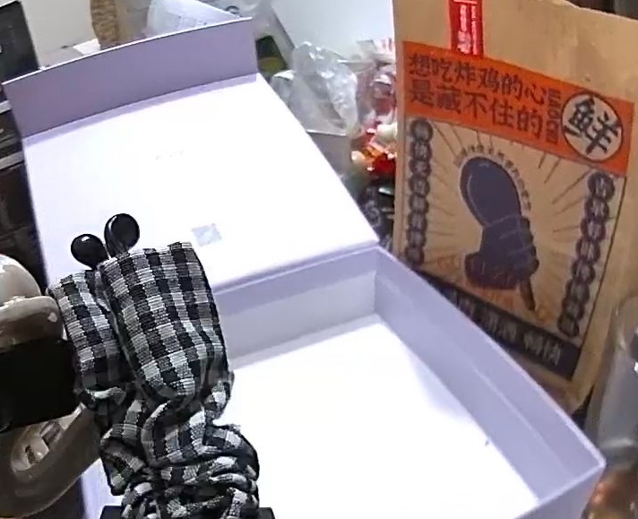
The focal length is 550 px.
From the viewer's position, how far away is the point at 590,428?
239 mm

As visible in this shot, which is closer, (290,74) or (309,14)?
(290,74)

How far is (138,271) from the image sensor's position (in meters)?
0.11

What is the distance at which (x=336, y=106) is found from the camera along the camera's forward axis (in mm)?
533

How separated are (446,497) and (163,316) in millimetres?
218

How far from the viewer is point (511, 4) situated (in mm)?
250

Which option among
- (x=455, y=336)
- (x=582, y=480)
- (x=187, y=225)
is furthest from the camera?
(x=187, y=225)

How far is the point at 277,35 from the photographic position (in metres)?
0.66

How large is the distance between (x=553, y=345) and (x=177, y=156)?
0.982ft

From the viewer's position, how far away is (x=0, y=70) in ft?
1.33

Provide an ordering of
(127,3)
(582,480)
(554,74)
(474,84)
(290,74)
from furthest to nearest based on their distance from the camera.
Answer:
(127,3) > (290,74) > (474,84) > (554,74) > (582,480)

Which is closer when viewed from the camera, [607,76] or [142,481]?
[142,481]

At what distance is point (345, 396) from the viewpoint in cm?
33.6

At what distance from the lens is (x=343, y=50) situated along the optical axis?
103.0cm

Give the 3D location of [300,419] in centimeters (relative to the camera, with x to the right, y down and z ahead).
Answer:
(-1.0, 9.5, 32.1)

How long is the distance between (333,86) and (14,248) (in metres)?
0.34

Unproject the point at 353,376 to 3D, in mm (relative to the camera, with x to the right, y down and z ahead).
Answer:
(23, 74, 351)

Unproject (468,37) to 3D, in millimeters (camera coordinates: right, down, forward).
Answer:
(85, -122, 277)

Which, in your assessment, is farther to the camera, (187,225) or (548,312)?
(187,225)

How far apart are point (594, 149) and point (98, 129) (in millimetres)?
372

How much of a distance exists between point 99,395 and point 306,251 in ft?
0.90

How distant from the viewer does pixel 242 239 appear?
14.66 inches

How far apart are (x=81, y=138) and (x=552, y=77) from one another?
35.6cm
